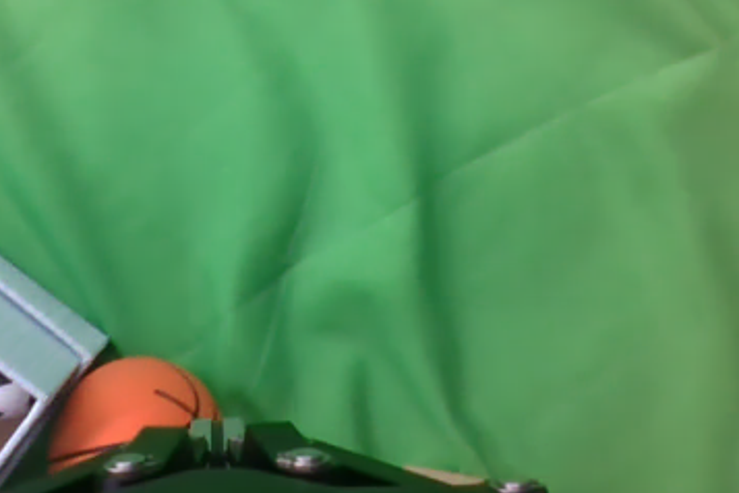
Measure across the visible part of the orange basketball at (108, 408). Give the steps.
Actual size: about 4.9 cm
Edge pixels: (54, 426), (198, 379)
Size in pixels = sqrt((198 - 54)^2 + (426 - 379)^2) = 151 px
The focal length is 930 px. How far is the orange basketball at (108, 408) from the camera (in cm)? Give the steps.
Distance from the camera = focal length * actual size / size in pixels = 930 * 4.9 / 151 = 30.2 cm
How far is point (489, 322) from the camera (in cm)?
33.1
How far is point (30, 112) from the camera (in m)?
0.34
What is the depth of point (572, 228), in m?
0.33
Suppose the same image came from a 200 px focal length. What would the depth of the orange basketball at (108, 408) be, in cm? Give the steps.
Distance from the camera = focal length * actual size / size in pixels = 200 * 4.9 / 151 = 6.5 cm
